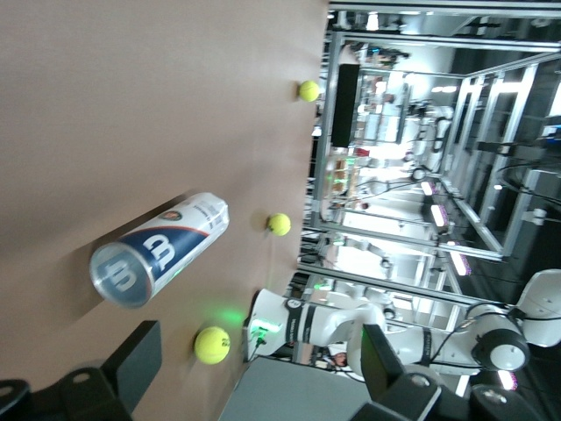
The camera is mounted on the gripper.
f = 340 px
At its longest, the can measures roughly 8.0 inches.
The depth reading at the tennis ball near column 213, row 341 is 24.9 inches.
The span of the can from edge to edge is 2.7 inches.
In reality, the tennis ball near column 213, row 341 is 2.6 inches wide.
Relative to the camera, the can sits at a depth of 13.9 inches.
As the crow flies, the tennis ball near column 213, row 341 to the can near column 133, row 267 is 13.2 inches.
